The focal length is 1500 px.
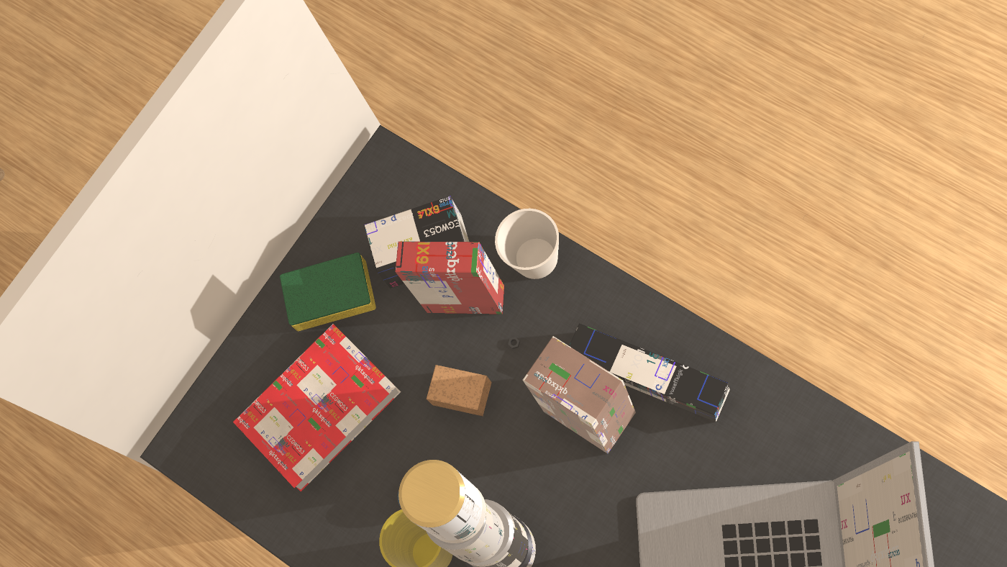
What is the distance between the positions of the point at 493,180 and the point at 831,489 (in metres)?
1.124

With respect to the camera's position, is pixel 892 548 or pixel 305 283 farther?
pixel 305 283

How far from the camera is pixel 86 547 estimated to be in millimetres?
2639

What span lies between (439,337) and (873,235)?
98.1 centimetres

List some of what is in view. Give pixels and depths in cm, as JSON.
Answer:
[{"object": "cup", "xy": [410, 545], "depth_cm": 181.9}]

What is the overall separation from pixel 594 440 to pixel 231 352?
1.643ft

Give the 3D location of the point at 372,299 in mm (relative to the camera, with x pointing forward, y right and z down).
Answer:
(1929, -168, 21)

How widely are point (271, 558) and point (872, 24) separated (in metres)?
1.416

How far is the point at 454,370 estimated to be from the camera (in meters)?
1.856

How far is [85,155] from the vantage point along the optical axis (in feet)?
9.439

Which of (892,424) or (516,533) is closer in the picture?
(516,533)

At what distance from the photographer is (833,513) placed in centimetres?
175.0

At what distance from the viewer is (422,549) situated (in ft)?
6.000

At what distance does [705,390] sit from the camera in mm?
1792

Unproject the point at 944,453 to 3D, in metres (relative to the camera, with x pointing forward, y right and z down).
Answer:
(2.437, 0.717, 0.276)

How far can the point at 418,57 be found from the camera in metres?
2.818

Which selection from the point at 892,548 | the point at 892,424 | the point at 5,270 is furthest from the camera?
the point at 5,270

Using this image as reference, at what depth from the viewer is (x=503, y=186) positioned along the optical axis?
270.9cm
